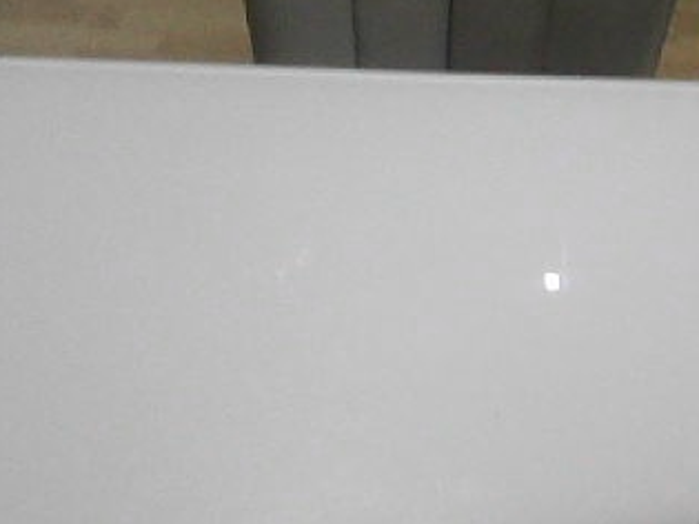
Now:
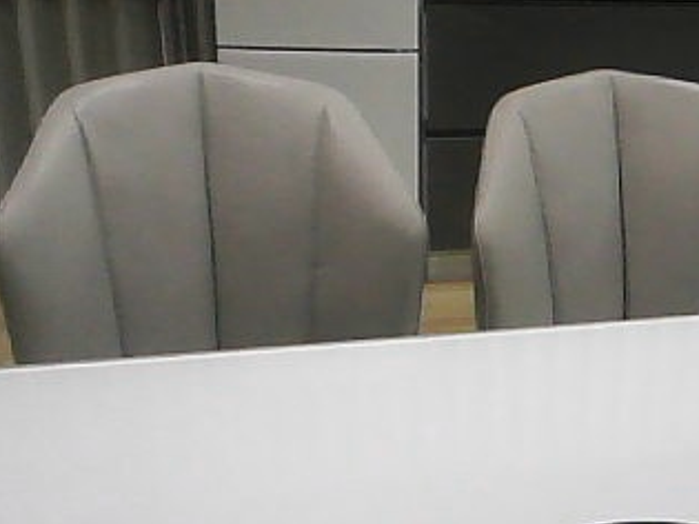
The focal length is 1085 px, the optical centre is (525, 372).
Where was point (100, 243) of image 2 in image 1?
out of view
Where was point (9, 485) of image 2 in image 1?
[241, 223]
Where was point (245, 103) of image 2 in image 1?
out of view
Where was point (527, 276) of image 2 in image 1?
out of view
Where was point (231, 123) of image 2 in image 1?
out of view
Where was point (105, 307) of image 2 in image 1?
out of view
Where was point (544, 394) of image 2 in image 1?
out of view
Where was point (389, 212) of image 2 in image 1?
out of view
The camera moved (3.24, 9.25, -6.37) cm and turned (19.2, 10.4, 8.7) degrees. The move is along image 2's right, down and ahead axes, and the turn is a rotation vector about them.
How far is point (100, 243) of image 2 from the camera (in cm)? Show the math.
In image 1: out of view, so can't triangulate
Estimated depth ~ 119.5 cm
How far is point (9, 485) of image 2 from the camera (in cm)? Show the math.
In image 1: (241, 223)
Lens distortion: small
Corrected for the turn = (241, 223) rotated by (-19.2, -10.4, -8.7) degrees = (17, 658)
Parallax in y = 658 - 485 = 173 px
Pixels from centre = 658 - 372 = 286 px
Depth = (focal length * move down - pixels from centre * move ahead) / parallax = (1085 * 9.25 - 286 * (-6.37)) / 173 = (10036.25 - (-1821.82)) / 173 = 11858.07 / 173 = 68.5 cm
